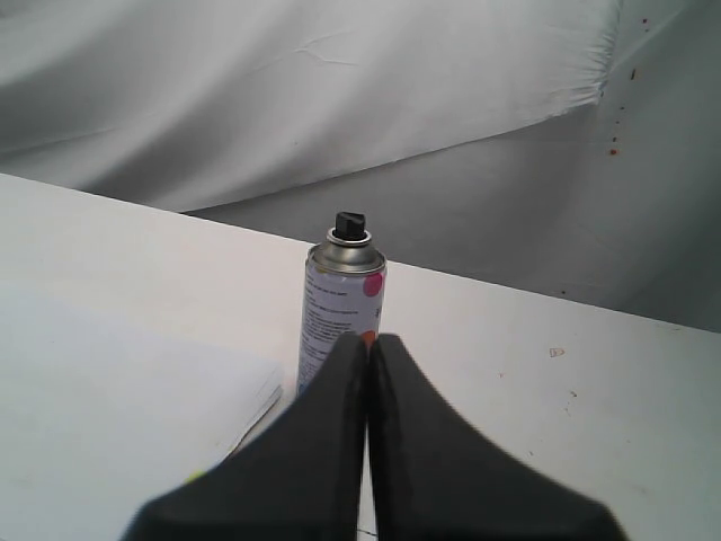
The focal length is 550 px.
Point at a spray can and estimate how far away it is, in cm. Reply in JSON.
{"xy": [344, 267], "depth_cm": 38.5}
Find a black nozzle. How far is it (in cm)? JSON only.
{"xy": [349, 222], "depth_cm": 39.5}
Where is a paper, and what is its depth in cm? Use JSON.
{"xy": [116, 410], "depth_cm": 41.3}
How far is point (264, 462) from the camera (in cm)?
7.3
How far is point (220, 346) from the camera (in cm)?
51.1
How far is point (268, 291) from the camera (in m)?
0.62
